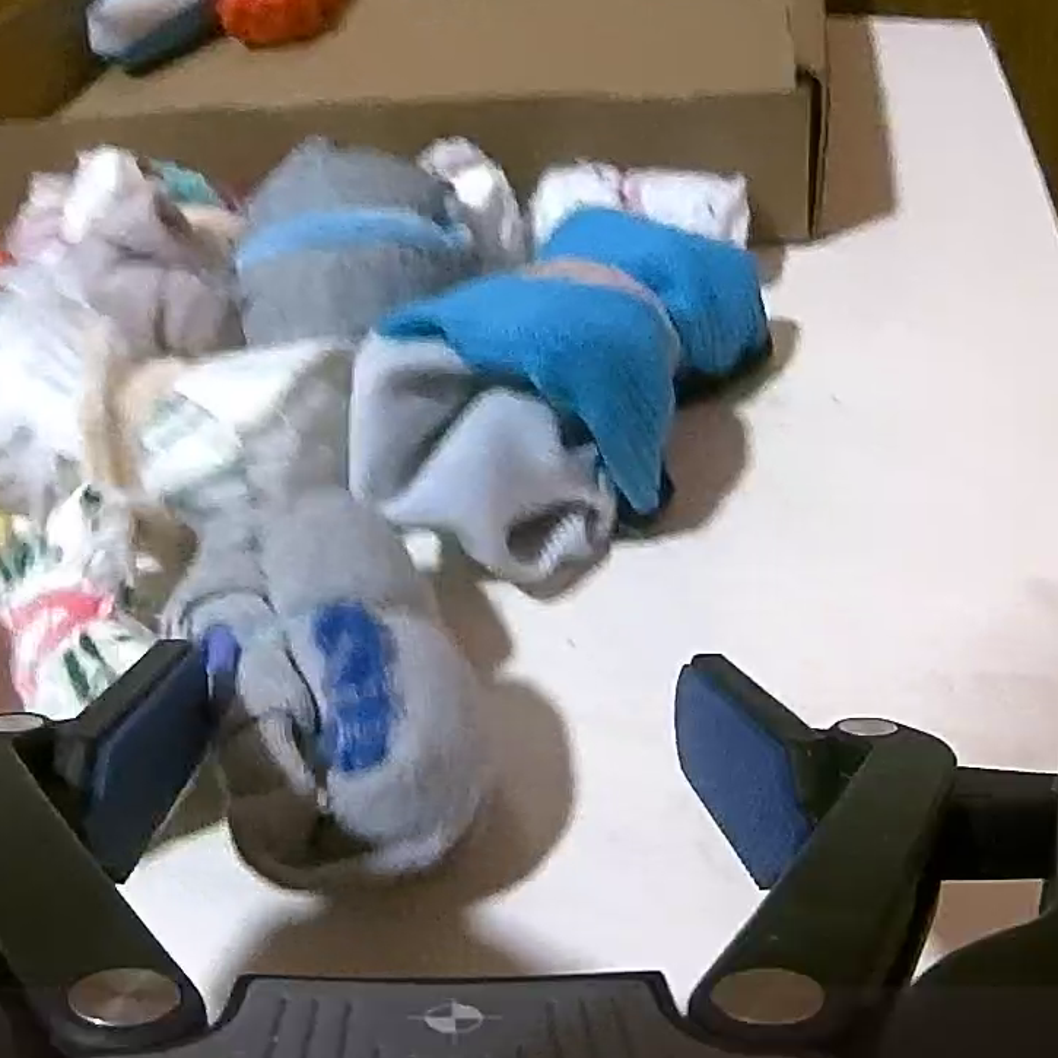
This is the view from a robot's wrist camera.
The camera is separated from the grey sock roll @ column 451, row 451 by 178 millimeters.
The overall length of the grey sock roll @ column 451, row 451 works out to 52 millimeters.
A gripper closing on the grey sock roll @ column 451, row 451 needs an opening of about 26 millimeters.
